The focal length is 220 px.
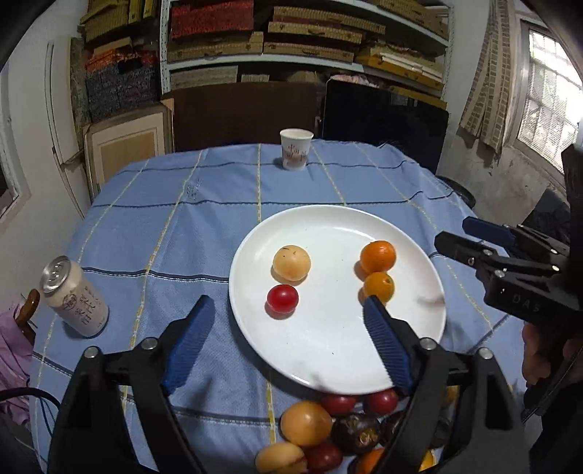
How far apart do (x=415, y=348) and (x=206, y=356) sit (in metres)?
0.197

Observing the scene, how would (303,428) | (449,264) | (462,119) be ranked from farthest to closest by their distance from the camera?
(462,119) > (449,264) > (303,428)

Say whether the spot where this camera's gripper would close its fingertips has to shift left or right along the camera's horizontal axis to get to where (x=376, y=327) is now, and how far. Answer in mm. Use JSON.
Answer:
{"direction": "right", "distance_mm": 41}

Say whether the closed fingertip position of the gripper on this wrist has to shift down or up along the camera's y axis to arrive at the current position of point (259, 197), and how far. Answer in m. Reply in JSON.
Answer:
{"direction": "up", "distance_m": 0.113}

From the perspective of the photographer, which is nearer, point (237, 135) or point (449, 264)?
point (449, 264)

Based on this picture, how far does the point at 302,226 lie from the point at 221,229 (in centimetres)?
12.3

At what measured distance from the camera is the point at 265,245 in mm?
280

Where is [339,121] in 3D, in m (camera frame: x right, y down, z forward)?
(0.300, -0.691, 1.154)

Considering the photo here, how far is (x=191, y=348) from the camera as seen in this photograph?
81 mm

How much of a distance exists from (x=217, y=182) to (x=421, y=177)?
512 millimetres

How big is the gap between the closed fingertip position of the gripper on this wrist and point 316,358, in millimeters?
105

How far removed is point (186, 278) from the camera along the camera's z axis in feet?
0.855

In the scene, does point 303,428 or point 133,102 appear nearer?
point 303,428

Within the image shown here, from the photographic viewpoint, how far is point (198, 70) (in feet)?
3.000

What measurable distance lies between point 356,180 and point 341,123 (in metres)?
0.888

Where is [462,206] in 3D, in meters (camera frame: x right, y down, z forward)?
(0.421, -0.081, 0.416)

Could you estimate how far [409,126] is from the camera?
120.1cm

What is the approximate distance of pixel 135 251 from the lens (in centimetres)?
28.3

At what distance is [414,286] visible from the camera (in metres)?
0.259

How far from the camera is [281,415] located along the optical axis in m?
0.159

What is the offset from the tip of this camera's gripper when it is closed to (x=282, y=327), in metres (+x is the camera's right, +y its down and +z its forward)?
(-0.006, 0.054, 0.086)

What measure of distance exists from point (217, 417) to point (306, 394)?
8.7cm

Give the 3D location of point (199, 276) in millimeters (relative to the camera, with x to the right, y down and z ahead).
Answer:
(-112, 45, 264)

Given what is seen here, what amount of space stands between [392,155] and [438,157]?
3.983 ft

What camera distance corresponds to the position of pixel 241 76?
1.019 m

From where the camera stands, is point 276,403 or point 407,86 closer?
point 276,403

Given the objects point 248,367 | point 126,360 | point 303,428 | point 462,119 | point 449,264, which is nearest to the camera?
point 126,360
